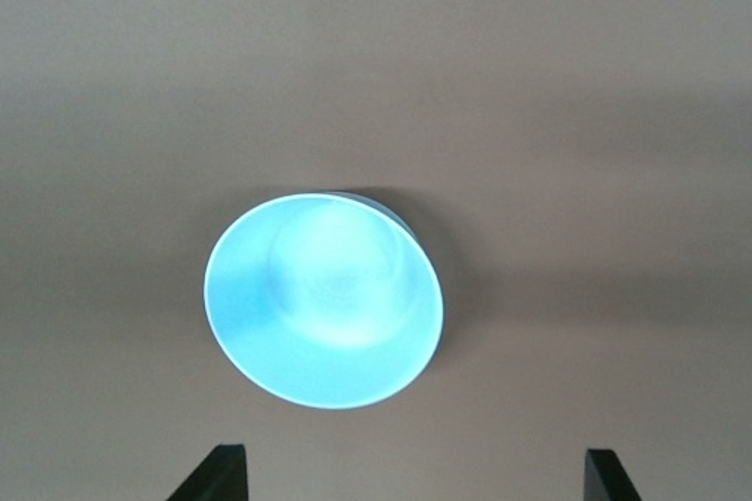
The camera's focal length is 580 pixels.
The blue bowl at (323, 296) has a depth from the camera of 331 mm.
The sideways and vertical offset from the gripper's axis to the blue bowl at (323, 296) is 65 mm to the left and 15 mm up.
